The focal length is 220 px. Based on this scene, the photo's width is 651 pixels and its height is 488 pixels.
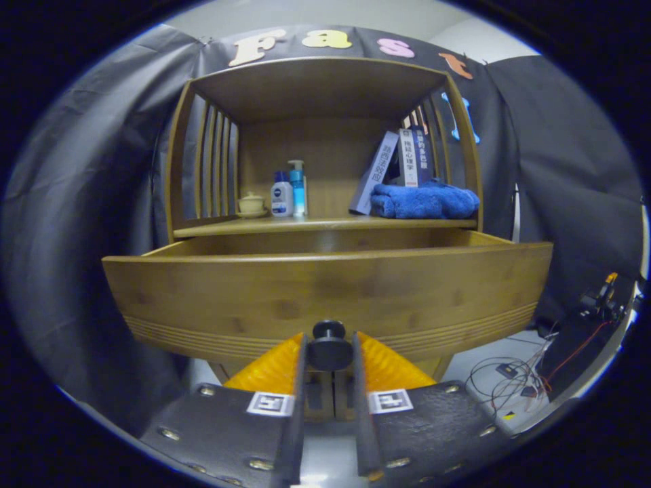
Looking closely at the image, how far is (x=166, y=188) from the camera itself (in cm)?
29.1

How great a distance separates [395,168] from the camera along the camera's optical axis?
0.540 metres

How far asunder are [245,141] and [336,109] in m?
0.307

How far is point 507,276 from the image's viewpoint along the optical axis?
15.3 centimetres

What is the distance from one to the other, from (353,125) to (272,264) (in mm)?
675

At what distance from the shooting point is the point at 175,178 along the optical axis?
0.304m

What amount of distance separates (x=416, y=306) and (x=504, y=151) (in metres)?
1.155

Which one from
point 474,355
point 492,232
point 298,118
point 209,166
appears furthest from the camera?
point 492,232

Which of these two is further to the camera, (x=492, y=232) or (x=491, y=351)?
(x=492, y=232)

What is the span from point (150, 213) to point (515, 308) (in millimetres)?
937

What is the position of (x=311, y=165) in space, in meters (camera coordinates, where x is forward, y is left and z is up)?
(0.642, 0.044, 0.278)

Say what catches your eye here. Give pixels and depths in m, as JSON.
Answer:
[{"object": "small cream lidded cup", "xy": [250, 203], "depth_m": 0.555}, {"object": "white-and-blue squat bottle", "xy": [281, 196], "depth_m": 0.558}, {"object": "open-fronted wooden cabinet", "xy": [325, 89], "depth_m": 0.418}, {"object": "flat wooden countertop", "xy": [325, 224], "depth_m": 0.314}, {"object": "folded blue towel", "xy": [424, 202], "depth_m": 0.313}, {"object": "wide bamboo-coloured wooden drawer", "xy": [325, 291], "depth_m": 0.146}]

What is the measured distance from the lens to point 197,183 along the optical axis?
0.395 metres

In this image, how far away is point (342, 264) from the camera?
0.144m

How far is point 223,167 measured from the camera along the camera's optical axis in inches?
20.59

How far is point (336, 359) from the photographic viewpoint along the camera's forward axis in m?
0.120

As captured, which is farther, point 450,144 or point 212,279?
point 450,144

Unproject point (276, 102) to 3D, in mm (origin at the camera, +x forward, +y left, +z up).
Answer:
(471, 135, 442)
